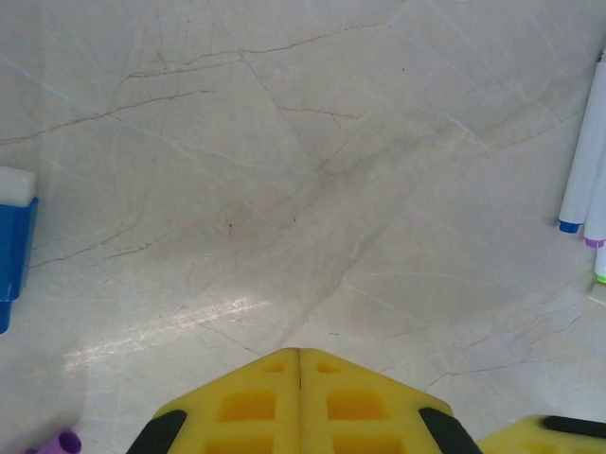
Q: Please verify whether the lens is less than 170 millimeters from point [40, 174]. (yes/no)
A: Yes.
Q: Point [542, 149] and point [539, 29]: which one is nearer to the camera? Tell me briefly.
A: Going with point [539, 29].
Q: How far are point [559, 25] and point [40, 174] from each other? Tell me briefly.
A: About 177 millimeters.
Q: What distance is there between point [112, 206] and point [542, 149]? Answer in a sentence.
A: That's roughly 165 millimeters.
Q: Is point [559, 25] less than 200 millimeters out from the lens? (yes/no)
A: Yes.
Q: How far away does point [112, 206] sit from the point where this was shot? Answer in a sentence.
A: It's about 99 millimeters away.
